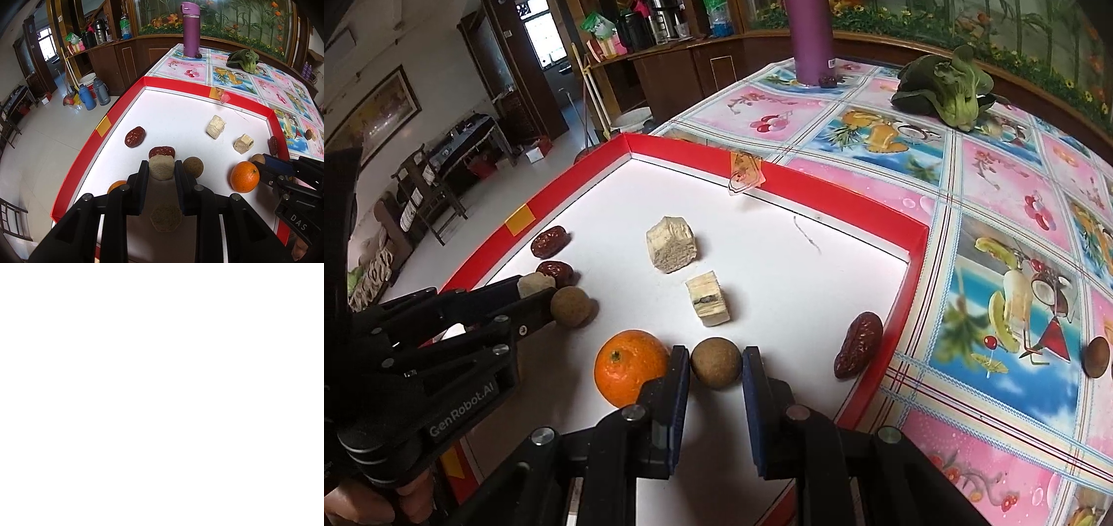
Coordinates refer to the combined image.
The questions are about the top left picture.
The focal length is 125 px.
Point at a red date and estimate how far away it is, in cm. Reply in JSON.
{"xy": [162, 151], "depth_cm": 12.4}
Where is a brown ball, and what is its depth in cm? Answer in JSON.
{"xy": [193, 167], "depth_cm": 11.3}
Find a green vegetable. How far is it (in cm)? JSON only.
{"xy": [244, 60], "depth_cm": 27.3}
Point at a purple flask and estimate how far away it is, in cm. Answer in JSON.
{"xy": [191, 29], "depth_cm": 29.4}
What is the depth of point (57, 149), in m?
1.055
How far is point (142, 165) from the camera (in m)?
0.108
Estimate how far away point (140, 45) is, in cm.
105.2
